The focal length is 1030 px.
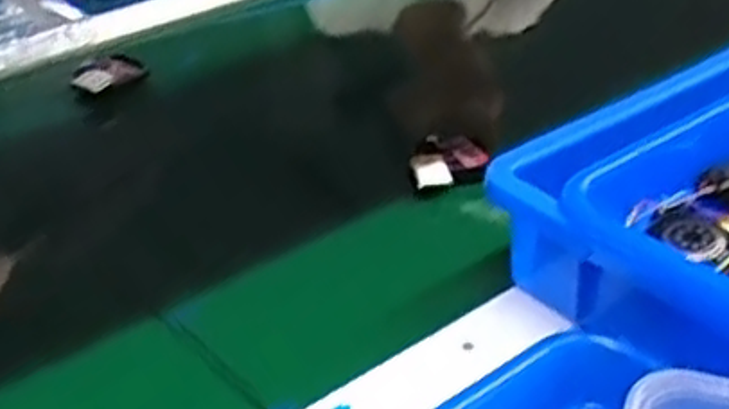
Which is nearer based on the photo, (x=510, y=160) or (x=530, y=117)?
(x=510, y=160)

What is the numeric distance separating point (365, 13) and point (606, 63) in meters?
0.38

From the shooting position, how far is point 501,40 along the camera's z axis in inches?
61.20

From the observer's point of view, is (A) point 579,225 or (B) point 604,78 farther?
(B) point 604,78

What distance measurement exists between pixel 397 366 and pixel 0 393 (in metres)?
0.83

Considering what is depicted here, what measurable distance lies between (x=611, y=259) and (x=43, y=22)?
520mm

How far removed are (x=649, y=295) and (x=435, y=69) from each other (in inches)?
46.39

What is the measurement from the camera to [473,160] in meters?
0.58

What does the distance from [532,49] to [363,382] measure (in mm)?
1188

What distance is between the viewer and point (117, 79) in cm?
66.4

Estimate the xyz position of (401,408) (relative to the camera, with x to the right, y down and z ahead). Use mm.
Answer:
(15, 83, 417)

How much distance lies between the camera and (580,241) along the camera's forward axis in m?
0.42

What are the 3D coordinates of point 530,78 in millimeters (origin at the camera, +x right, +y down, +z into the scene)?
(257, -195, 1592)

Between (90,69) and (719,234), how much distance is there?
16.67 inches

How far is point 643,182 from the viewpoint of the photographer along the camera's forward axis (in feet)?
1.65

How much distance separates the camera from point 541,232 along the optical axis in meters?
0.44

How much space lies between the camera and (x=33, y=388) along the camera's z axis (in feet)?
3.82

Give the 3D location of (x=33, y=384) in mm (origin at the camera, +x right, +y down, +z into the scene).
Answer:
(-375, 205, 1164)

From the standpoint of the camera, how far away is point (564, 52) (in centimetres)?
153.9

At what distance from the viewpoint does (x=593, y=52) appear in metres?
1.52
